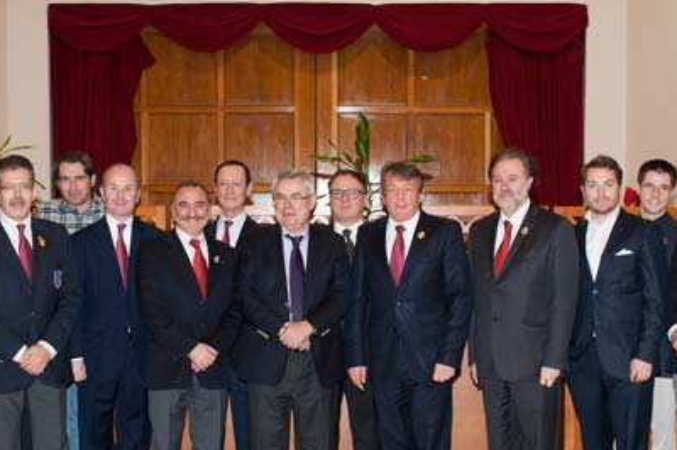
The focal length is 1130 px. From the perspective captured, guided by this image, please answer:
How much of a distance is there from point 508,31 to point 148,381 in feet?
22.8

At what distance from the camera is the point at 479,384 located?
460 cm

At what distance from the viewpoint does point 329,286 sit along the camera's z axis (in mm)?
4585

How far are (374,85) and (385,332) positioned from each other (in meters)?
6.63

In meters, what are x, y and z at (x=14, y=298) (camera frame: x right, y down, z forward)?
(-1.25, 0.29, 4.39)

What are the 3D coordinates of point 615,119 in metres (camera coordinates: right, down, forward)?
(2.65, -1.01, 10.83)

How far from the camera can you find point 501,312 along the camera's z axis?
4477mm

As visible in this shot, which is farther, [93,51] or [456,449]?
[93,51]

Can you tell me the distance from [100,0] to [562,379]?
7292 millimetres

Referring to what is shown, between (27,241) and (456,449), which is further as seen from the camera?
(456,449)

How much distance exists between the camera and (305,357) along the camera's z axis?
4.59 m

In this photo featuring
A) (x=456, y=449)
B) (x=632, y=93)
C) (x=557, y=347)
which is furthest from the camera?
(x=632, y=93)

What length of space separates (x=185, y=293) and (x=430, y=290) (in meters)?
0.99

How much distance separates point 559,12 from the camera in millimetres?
10672

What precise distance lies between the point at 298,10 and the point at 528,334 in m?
6.64

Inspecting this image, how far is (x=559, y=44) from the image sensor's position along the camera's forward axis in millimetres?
10666

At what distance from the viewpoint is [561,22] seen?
1068 cm

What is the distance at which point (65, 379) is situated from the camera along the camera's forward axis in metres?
4.47

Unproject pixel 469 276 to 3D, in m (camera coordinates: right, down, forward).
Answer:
(0.53, 0.21, 4.56)

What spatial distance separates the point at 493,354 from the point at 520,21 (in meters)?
6.68

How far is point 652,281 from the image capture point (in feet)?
15.0

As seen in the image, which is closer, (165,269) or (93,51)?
(165,269)

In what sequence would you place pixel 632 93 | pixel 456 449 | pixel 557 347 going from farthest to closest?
pixel 632 93
pixel 456 449
pixel 557 347
